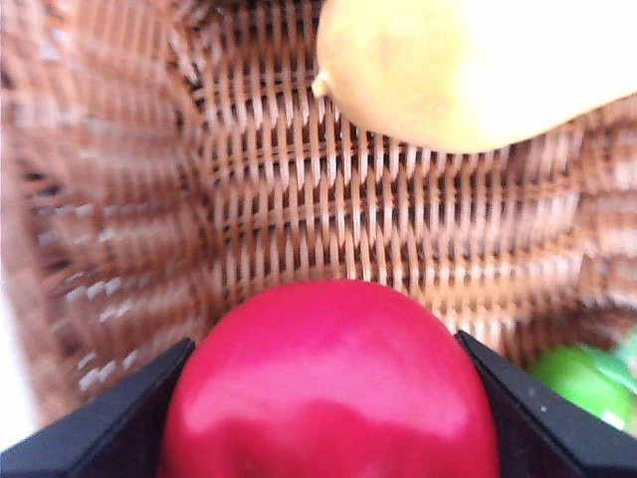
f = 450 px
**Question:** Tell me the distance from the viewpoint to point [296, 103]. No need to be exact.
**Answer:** 16 centimeters

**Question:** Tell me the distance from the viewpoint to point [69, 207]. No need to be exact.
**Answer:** 11 centimeters

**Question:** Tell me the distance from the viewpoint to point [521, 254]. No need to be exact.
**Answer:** 17 centimeters

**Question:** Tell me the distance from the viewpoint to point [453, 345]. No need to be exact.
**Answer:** 10 centimeters

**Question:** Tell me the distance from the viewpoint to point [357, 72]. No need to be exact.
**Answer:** 11 centimeters

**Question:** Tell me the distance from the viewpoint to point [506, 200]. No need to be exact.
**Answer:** 16 centimeters

